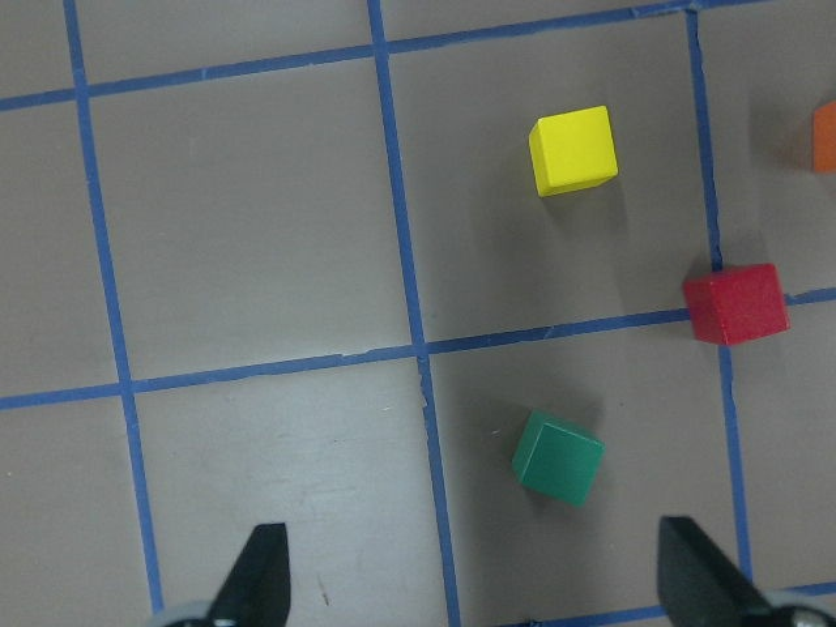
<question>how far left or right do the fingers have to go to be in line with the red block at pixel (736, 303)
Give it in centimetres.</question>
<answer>Right 20.9 centimeters</answer>
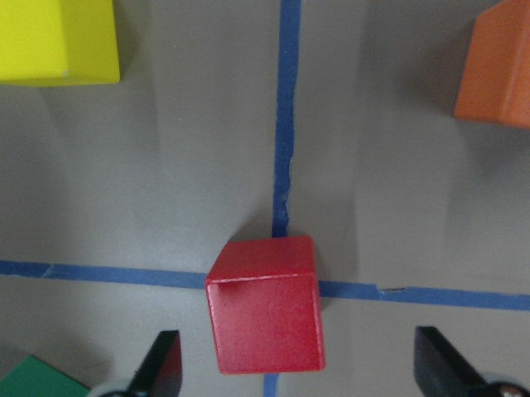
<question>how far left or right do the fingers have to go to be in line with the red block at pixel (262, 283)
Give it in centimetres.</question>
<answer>Left 1.4 centimeters</answer>
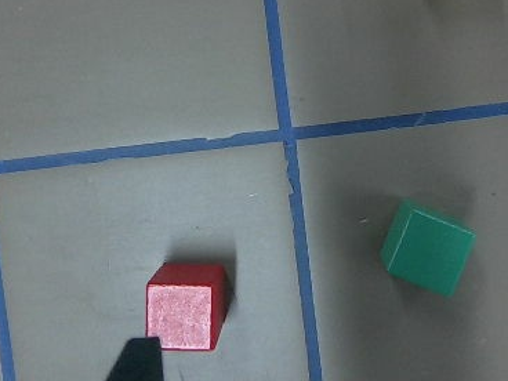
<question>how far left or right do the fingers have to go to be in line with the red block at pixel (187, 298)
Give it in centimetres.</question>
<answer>Left 9.6 centimeters</answer>
